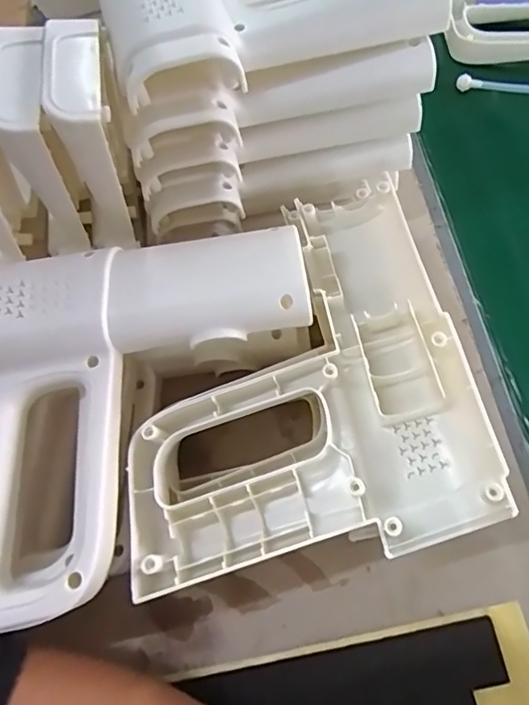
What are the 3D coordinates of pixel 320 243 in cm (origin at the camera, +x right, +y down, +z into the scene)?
(3.5, -6.8, 31.6)

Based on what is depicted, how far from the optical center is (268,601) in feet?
1.091

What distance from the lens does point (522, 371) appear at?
36.0cm

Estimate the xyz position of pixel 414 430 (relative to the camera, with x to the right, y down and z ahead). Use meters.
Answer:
(0.082, 0.041, 0.288)

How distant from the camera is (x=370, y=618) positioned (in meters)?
0.318

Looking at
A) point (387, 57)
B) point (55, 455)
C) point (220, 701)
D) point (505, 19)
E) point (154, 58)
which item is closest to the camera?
point (154, 58)

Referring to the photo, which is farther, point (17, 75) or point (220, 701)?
point (220, 701)

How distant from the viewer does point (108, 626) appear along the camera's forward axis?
342 millimetres

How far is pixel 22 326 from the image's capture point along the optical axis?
281mm

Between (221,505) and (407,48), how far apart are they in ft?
0.867

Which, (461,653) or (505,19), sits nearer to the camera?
(461,653)

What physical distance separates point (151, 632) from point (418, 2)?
0.387 meters

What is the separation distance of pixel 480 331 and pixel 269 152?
191 millimetres

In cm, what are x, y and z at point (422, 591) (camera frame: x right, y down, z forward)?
(9.2, 13.5, 31.7)

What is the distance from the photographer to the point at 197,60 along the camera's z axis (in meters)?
0.243

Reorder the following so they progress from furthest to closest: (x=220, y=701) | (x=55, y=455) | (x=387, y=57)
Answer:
1. (x=55, y=455)
2. (x=220, y=701)
3. (x=387, y=57)

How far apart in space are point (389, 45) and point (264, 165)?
0.104m

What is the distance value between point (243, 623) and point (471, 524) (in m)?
0.152

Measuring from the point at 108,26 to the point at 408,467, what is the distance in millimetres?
285

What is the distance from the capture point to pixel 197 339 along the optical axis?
0.944 feet

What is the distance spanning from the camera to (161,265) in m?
0.297

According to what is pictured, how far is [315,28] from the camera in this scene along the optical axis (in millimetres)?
262

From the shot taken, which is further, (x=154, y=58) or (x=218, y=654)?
(x=218, y=654)
